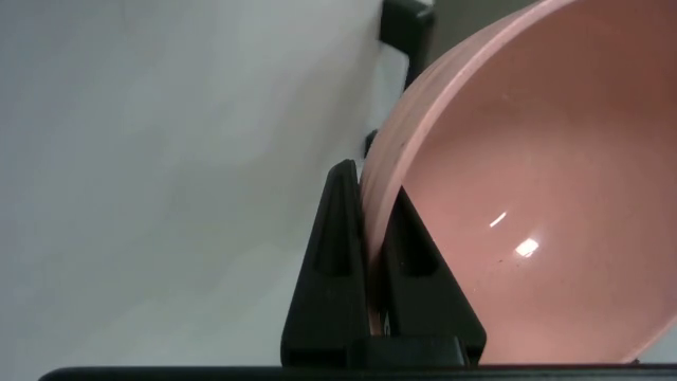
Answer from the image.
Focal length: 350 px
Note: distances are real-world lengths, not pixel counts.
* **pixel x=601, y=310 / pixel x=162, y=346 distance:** 21 cm.
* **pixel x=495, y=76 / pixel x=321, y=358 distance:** 11 cm.
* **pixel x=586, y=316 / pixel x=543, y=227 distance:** 4 cm.
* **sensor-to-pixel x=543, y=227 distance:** 16 cm.
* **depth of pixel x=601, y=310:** 15 cm.
